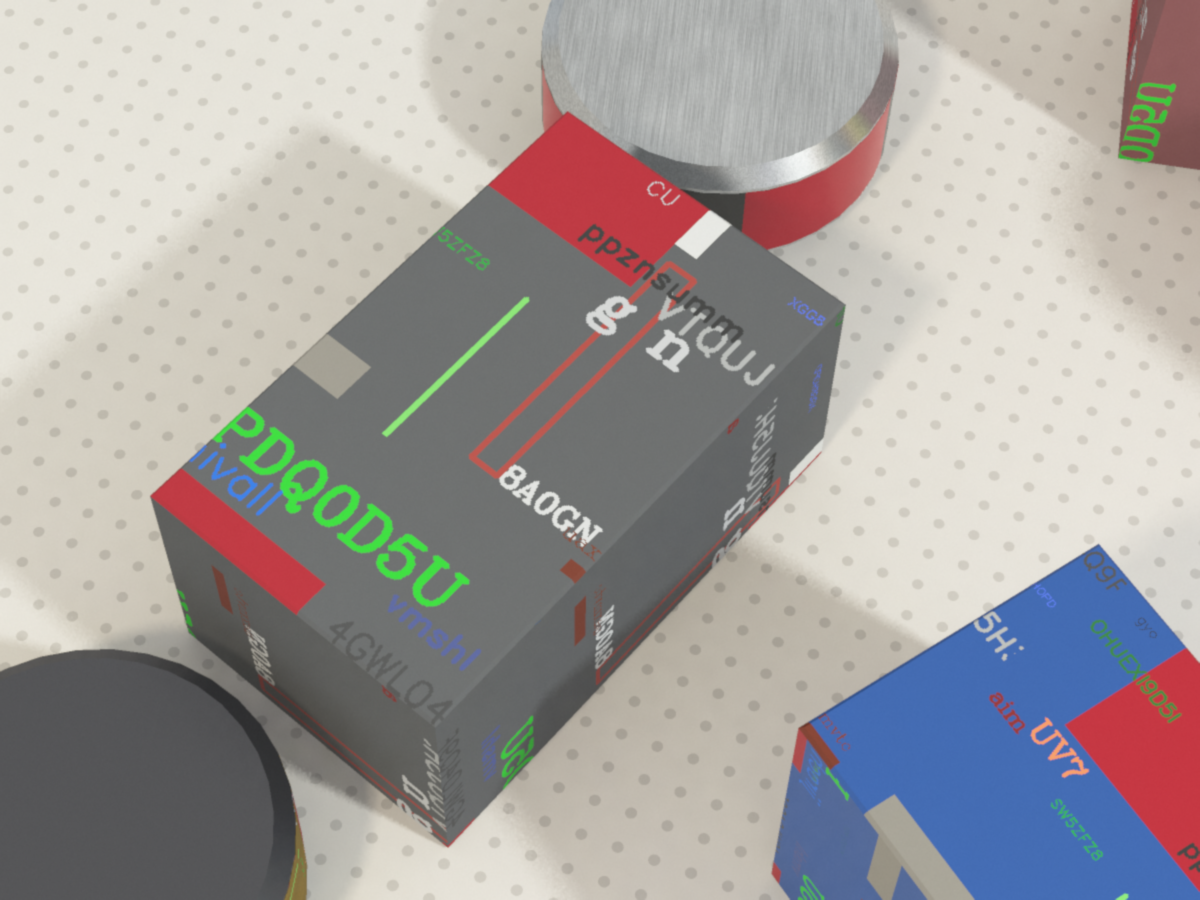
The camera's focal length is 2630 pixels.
Give me the depth of the can near (x=733, y=99).
(A) 61.1 centimetres (B) 104.0 centimetres (C) 177.2 centimetres (D) 301.9 centimetres

(A) 61.1 centimetres

Give me the depth of the spot at (x=197, y=60).
(A) 65.9 centimetres (B) 137.1 centimetres

(A) 65.9 centimetres

Give me the depth of the spot at (x=984, y=10).
(A) 145.0 centimetres (B) 98.6 centimetres (C) 213.4 centimetres (D) 67.0 centimetres

(D) 67.0 centimetres

Give me the depth of the spot at (x=802, y=874).
(A) 53.2 centimetres (B) 35.0 centimetres (C) 23.0 centimetres

(A) 53.2 centimetres

Give me the depth of the spot at (x=204, y=739).
(A) 52.9 centimetres (B) 24.7 centimetres

(A) 52.9 centimetres

